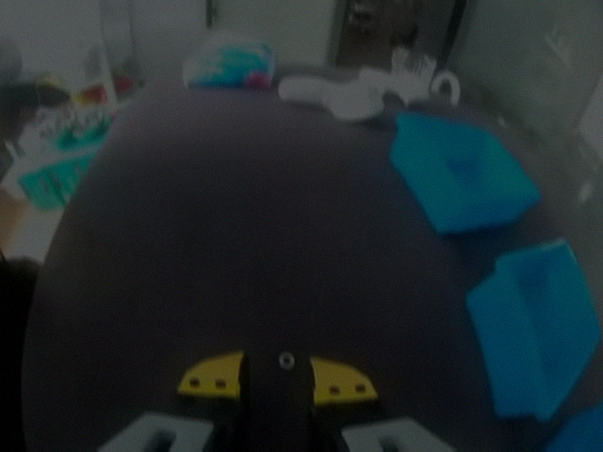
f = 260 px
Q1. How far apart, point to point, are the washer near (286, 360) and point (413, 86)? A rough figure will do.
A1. 43 cm

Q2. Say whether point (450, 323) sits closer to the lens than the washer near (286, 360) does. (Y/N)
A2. N

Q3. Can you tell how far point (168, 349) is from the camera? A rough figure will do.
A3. 12 cm

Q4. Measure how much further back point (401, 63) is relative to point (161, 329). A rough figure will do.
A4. 27 cm

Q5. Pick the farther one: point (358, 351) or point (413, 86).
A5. Point (413, 86)

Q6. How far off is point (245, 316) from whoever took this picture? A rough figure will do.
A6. 14 cm

